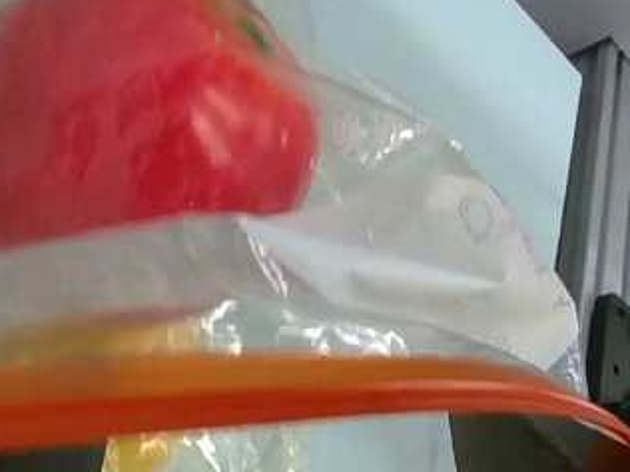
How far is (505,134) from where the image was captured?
46.5 cm

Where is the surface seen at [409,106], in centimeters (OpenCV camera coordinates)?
(4.8, -6.8, 41.1)

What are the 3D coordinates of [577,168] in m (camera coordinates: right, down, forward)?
(0.173, -0.046, 0.526)

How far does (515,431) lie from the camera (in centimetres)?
10.8

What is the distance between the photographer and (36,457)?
106 mm

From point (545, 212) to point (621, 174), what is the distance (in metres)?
0.10

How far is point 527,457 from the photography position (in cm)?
10.3

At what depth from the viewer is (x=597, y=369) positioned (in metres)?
0.45

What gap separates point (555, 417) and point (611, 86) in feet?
1.69

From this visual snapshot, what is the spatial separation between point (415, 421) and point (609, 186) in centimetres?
26.1

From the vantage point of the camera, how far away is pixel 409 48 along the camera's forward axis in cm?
42.6

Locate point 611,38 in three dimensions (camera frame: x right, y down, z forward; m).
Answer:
(0.218, -0.147, 0.592)

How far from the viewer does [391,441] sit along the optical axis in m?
0.34

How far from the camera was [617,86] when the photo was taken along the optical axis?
0.58m

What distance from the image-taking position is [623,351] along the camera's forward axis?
0.47 m
